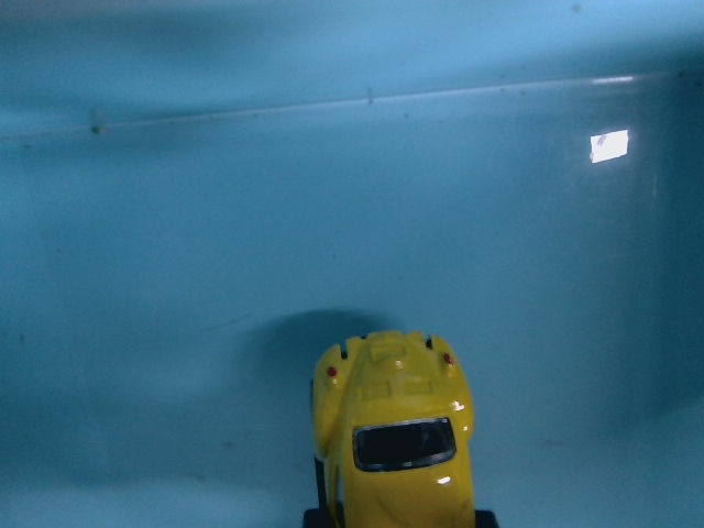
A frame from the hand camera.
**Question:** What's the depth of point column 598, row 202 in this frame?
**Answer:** about 16.5 cm

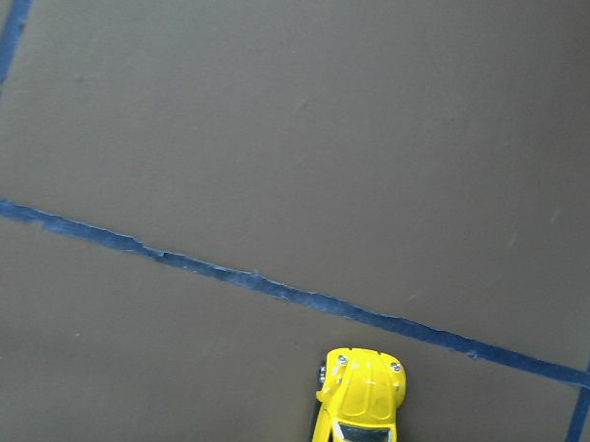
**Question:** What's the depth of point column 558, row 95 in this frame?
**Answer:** about 28.7 cm

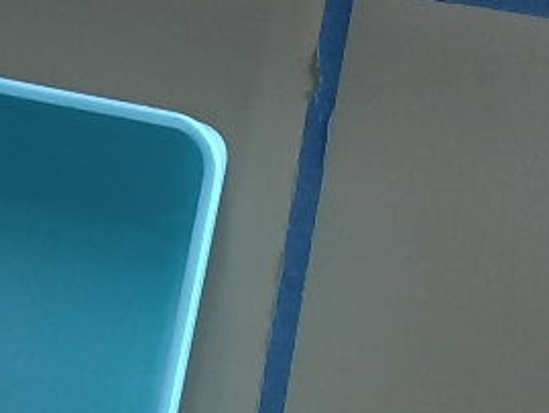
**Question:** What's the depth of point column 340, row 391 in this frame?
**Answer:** about 36.2 cm

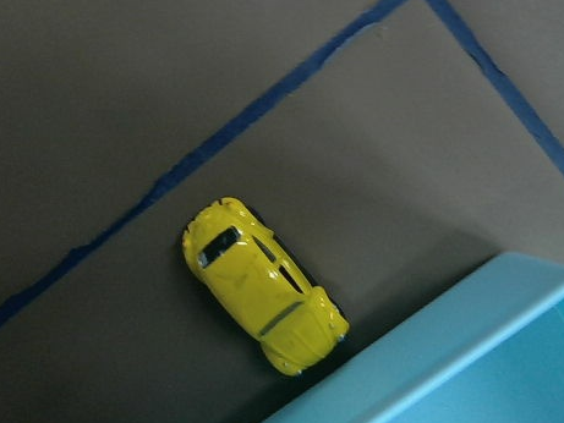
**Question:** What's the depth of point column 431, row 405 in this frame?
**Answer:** about 33.7 cm

